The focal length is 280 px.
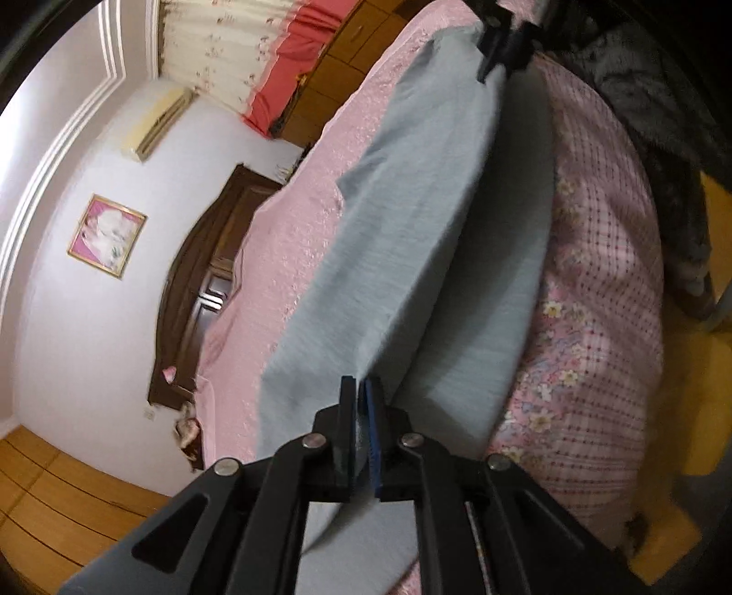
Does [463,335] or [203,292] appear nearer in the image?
[463,335]

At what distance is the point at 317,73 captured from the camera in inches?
54.21

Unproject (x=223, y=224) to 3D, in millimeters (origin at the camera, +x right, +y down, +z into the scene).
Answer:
(-995, -674, 1916)

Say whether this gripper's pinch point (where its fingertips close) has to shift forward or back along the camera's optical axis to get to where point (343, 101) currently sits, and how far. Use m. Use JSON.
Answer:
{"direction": "forward", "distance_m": 1.424}

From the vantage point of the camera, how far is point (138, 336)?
1.628 m

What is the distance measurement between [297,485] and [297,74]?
2.312 m

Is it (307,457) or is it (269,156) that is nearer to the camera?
(307,457)

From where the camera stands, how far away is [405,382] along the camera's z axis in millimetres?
137

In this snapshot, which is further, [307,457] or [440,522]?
[307,457]

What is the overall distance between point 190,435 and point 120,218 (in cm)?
171.7

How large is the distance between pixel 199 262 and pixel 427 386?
6.938 ft

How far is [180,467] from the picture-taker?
1645mm

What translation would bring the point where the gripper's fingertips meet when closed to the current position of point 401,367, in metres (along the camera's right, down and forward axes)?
(0.023, -0.009, 0.004)

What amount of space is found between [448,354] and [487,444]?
45 millimetres

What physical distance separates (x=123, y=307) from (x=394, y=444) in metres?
2.287

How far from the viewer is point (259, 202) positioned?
6.570ft

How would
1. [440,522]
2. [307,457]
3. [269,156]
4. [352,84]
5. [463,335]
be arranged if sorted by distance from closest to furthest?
[440,522] < [307,457] < [463,335] < [352,84] < [269,156]

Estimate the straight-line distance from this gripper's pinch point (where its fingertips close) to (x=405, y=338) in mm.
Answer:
33

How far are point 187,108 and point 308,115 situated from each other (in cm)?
122.2

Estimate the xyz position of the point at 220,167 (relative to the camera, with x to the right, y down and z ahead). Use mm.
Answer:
(-1100, -1191, 1913)

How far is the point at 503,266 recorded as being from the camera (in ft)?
0.376

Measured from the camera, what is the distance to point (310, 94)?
1.568m

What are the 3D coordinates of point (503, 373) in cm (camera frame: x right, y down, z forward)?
(6.0, 2.4, 10.2)

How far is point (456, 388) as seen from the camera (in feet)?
0.379

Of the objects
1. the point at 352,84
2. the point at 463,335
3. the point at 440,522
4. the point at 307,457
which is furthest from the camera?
the point at 352,84

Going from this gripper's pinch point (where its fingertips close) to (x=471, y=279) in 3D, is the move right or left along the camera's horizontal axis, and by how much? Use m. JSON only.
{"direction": "right", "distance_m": 0.055}

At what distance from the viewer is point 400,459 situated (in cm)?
7.7
